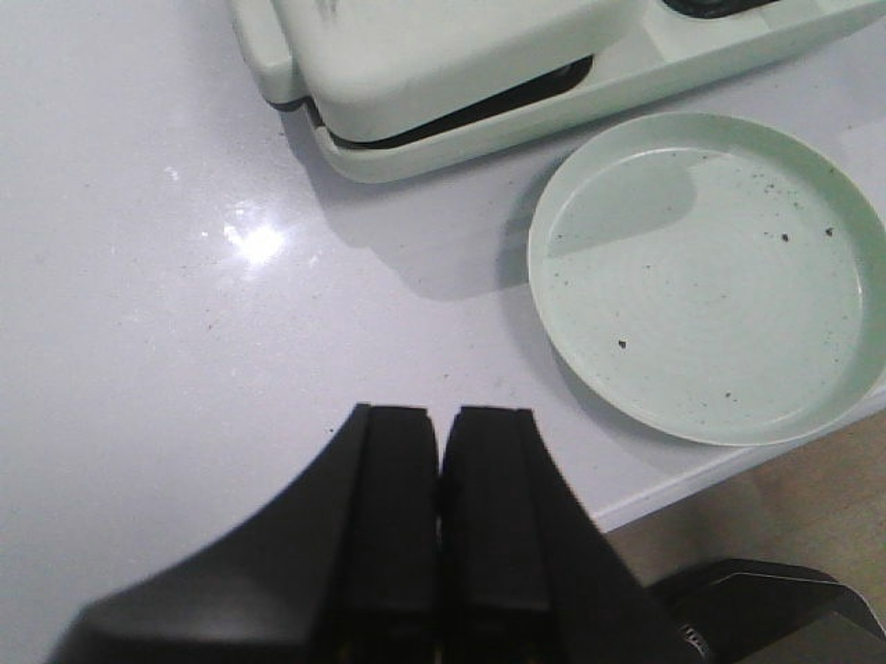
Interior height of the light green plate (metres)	0.015
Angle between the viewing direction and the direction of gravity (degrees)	20
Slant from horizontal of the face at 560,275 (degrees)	1
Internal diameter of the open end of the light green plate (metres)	0.176
